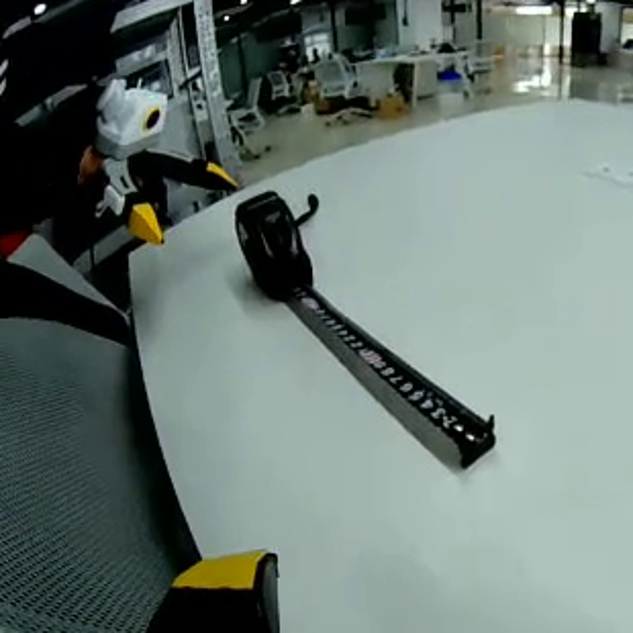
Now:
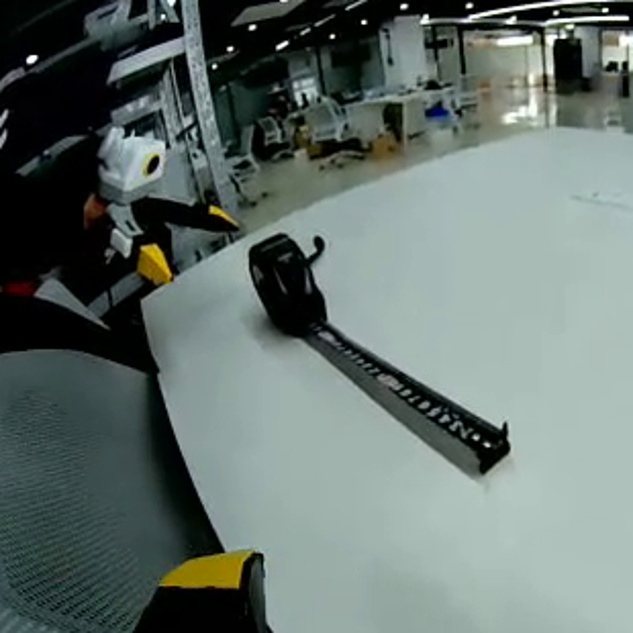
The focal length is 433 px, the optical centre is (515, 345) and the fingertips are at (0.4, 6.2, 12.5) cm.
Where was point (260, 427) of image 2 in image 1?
[237, 401]
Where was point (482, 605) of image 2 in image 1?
[470, 598]
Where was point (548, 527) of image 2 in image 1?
[531, 528]
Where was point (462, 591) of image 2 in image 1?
[450, 583]
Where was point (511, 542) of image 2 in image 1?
[492, 542]
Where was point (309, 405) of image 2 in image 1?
[288, 378]
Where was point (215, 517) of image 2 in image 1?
[186, 504]
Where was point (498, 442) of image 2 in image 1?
[483, 435]
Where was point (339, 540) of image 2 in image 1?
[314, 530]
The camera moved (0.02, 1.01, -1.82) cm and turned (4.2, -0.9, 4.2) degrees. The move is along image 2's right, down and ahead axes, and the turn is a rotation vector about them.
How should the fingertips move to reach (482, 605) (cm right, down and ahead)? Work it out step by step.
Match in image 1: (470, 598)
Lens distortion: too large to triangulate
Depth ≈ 16.9 cm
Right of the camera ≈ -1.5 cm
Down from the camera ≈ 11.7 cm
From the fingertips = (right, down, depth) - fingertips = (-1.5, 11.7, 16.9) - (0.4, 6.2, 12.5) = (-1.9, 5.5, 4.4) cm
Would the fingertips close on that exact spot? no
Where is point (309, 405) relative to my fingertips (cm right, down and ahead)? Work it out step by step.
Match in image 1: (288, 378)
Lens distortion: significant, but it mostly cancels in the depth
With the camera's turn undone = (288, 378) rotated by (-4.2, 0.9, -4.2) degrees = (299, 426)
Disparity in y = 426 - 405 = 21 px
Pixels from centre = 426 - 345 = 81 px
Depth = (focal length × move down - pixels from centre × move ahead) / disparity = (433 × 1.01 - 81 × (-1.82)) / 21 = (437.33 - (-147.42)) / 21 = 584.75 / 21 = 27.8 cm
Right of the camera ≈ -14.5 cm
Down from the camera ≈ 4.2 cm
From the fingertips = (right, down, depth) - fingertips = (-14.5, 4.2, 27.8) - (0.4, 6.2, 12.5) = (-14.9, -2.0, 15.3) cm
Would the fingertips close on that exact spot? no
